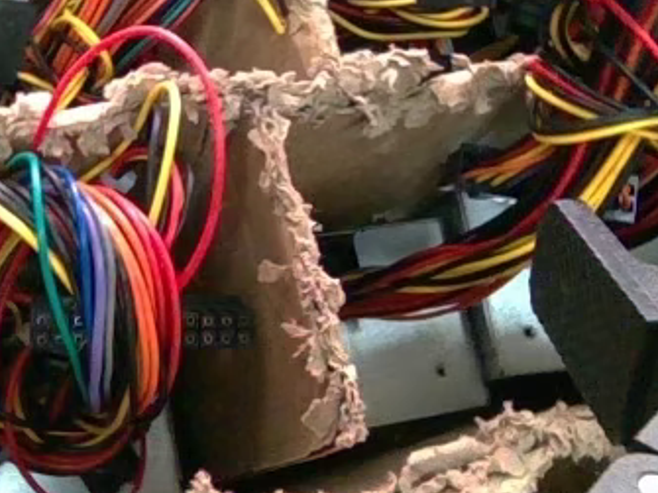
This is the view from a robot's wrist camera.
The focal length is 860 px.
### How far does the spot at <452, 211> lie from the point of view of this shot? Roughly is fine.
12 inches

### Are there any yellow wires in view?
Yes, there are.

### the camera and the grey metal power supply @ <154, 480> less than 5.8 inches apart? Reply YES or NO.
NO

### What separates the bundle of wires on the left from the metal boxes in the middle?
A cardboard divider with a torn edge.

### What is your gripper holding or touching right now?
Your gripper doesn't appear to be holding anything.

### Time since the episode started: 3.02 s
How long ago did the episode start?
3.02 s ago

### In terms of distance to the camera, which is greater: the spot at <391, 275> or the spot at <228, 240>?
the spot at <391, 275>

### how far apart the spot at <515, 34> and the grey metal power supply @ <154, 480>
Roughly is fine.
6 inches

